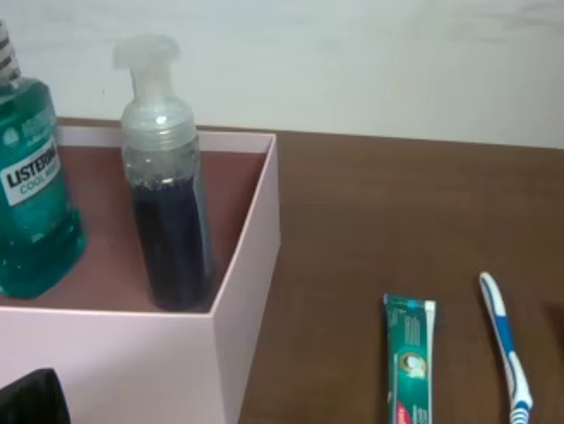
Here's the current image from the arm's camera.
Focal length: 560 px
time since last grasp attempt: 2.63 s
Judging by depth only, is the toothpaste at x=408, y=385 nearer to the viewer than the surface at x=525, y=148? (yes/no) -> yes
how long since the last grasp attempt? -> It's been 2.63 s since the last grasp attempt.
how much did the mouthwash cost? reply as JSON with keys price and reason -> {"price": null, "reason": "can't tell the price from the photo"}
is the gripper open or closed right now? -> Can't tell from this view
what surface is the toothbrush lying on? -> Brown tabletop
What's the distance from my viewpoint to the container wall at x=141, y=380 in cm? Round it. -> about 26 centimetres
